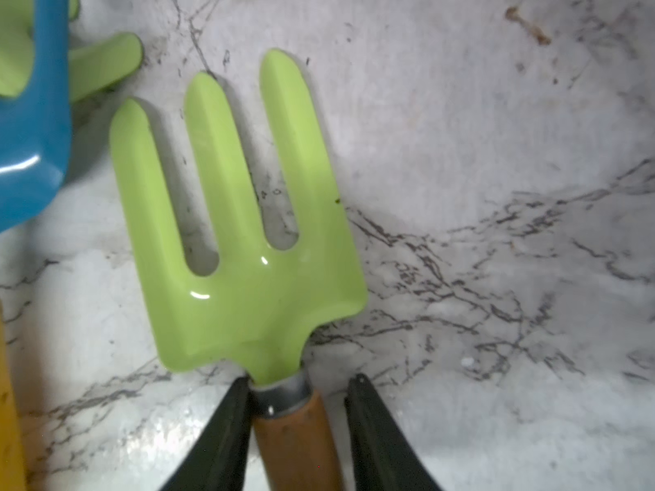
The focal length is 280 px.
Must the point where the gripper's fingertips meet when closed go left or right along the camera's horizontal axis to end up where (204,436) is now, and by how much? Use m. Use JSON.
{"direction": "left", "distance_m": 0.021}

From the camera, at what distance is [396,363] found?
0.325ft

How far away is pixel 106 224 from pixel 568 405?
0.556 ft

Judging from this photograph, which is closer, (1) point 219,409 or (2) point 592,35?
(1) point 219,409

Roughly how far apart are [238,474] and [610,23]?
0.177 meters

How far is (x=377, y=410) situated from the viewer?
78mm

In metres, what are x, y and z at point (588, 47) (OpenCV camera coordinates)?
(0.087, -0.063, 0.101)

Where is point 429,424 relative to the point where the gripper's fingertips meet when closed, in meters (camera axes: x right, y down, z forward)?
(0.044, 0.010, 0.005)

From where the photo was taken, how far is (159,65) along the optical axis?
0.286ft

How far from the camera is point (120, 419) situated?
91 millimetres

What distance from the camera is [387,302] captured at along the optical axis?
0.098m

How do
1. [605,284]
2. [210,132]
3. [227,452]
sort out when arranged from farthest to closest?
[605,284], [210,132], [227,452]

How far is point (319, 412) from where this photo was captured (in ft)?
0.267

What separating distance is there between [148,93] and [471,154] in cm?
11.2

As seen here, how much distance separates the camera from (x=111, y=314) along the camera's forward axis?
89mm

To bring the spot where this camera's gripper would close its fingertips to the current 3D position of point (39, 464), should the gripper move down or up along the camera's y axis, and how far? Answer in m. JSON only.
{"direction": "down", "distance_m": 0.024}

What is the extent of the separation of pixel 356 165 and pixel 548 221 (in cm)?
6.8

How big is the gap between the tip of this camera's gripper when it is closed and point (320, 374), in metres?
0.009

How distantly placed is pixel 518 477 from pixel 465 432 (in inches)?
0.92

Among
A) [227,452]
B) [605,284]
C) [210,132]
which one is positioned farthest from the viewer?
[605,284]

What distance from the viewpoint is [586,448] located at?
106 mm

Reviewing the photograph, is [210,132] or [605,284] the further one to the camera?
[605,284]

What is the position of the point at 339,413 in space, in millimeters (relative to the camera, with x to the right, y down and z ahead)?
(3, 54, 98)

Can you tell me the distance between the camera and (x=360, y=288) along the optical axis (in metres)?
0.089

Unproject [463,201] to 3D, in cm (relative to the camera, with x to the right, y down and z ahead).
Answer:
(4.6, -1.4, 9.9)

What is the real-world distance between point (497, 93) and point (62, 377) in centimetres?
17.6

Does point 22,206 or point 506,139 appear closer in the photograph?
point 22,206
